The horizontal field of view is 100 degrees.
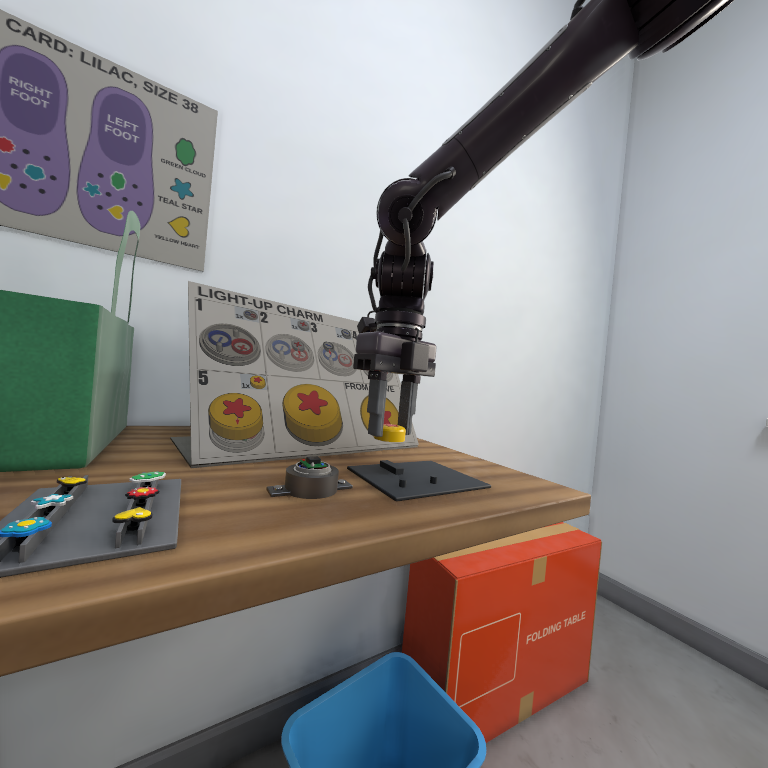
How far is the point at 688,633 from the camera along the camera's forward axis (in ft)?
4.153

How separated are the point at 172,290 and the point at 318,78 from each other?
637mm

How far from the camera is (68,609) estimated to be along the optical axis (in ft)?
0.549

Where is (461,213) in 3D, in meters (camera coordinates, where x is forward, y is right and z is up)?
(1.050, 0.256, 0.564)

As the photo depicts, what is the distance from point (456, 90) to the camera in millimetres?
1011

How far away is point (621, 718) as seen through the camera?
945mm

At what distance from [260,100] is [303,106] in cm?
10.3

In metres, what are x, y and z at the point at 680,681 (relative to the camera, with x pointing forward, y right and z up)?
(1.093, 1.020, -1.023)

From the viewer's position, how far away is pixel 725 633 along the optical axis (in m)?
1.192

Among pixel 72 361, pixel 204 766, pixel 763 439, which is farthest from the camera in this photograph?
pixel 763 439

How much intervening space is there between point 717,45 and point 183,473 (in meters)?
2.437

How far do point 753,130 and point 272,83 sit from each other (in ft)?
5.838

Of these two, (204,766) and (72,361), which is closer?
(72,361)

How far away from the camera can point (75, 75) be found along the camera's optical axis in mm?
558

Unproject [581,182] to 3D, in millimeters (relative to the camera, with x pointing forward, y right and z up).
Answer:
(1408, 875, 893)

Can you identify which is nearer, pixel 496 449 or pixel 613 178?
pixel 496 449

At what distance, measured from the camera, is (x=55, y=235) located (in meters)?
0.556

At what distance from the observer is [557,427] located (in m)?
1.417

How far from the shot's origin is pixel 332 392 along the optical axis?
1.949ft

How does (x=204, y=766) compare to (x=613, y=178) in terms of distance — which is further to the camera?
(x=613, y=178)

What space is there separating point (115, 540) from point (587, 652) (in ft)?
4.668

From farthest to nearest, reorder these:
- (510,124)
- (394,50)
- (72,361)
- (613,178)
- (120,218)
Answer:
(613,178), (394,50), (120,218), (72,361), (510,124)

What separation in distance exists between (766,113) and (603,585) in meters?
2.055
